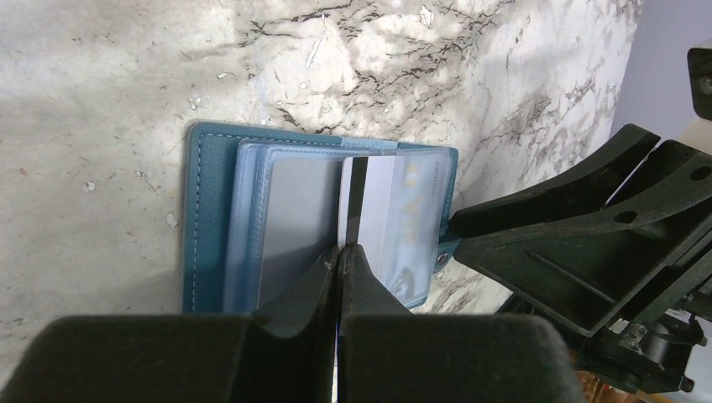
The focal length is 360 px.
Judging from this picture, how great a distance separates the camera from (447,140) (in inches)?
8.52

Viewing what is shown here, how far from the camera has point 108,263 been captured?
10.2 cm

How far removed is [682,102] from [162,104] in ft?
2.174

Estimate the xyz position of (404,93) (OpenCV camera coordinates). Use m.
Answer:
(0.022, -0.054, 0.175)

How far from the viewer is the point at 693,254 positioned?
0.170 metres

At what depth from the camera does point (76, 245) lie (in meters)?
0.095

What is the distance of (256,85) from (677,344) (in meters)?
0.442

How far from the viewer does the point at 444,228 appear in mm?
228

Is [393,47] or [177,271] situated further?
[393,47]

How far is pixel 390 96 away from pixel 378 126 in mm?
15

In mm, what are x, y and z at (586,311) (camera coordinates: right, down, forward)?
(121, 56, 192)

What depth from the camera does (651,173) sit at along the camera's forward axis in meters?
0.197

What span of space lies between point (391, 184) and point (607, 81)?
0.442 meters

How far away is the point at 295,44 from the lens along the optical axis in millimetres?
126

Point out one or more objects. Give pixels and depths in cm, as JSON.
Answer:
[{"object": "teal-blue folding card holder", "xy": [210, 218], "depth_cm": 11.8}]

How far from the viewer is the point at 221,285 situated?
0.127 m

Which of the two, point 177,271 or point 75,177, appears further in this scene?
point 177,271

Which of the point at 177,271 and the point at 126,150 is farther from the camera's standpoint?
the point at 177,271
